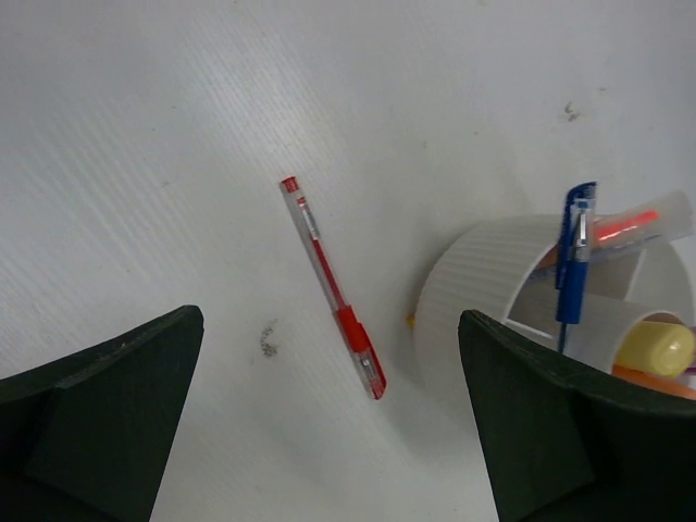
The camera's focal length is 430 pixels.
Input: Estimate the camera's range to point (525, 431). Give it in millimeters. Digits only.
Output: 94
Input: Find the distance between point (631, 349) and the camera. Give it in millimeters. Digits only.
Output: 178
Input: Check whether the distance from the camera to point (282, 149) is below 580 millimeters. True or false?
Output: True
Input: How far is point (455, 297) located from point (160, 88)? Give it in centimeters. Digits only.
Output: 18.5
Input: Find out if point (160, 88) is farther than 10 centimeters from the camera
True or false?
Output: True
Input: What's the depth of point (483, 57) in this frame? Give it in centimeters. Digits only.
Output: 27.7
